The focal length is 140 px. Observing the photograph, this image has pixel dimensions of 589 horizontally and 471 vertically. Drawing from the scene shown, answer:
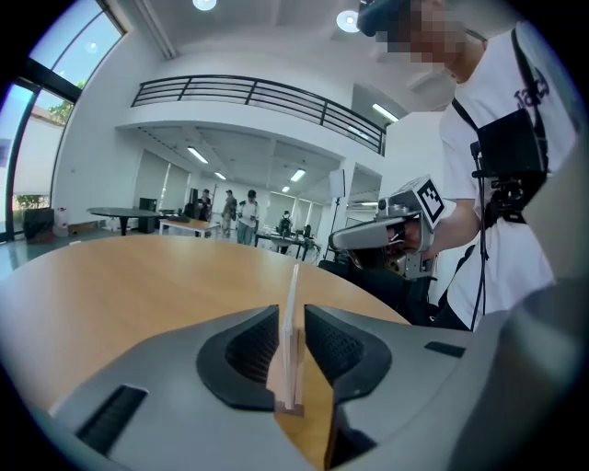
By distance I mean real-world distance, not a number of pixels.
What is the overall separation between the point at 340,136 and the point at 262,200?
356.9cm

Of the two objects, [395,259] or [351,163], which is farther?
[351,163]

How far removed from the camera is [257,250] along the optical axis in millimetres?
617

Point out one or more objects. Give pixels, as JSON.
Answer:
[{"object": "wooden holder", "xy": [282, 407]}, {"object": "card", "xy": [294, 281]}]

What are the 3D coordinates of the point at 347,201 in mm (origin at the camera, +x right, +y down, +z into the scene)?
(964, -709, 2318)

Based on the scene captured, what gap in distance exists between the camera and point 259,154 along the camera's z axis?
3.201 m

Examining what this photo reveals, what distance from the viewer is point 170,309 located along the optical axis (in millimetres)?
165

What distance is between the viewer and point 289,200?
17.096 feet

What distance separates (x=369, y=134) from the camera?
7.683 ft

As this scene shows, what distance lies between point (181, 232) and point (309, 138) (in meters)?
4.090

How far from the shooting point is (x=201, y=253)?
42.1cm

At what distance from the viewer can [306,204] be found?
5029 millimetres

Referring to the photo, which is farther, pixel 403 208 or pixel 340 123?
pixel 340 123

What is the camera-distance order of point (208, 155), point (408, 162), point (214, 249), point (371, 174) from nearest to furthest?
point (214, 249), point (408, 162), point (371, 174), point (208, 155)

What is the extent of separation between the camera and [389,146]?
85.75 inches

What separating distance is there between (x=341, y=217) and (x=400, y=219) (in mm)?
2329

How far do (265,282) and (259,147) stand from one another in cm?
344.2

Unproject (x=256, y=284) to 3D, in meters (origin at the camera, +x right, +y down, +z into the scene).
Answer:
(-0.091, 0.109, 0.333)
